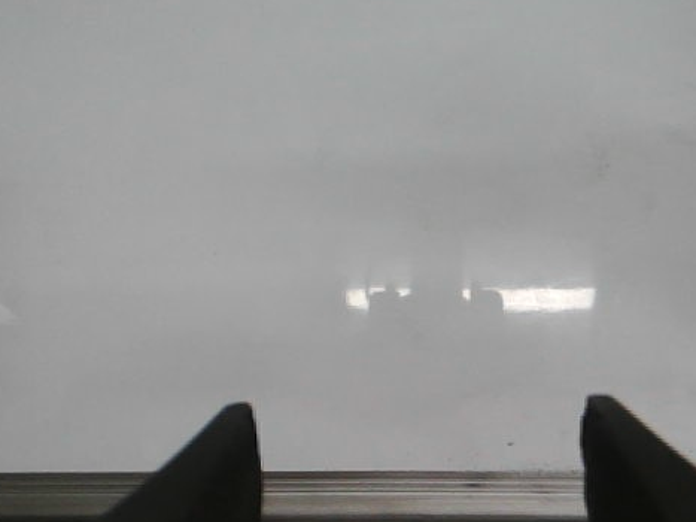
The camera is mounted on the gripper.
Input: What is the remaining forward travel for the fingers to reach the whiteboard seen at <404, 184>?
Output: About 19.6 centimetres along the axis.
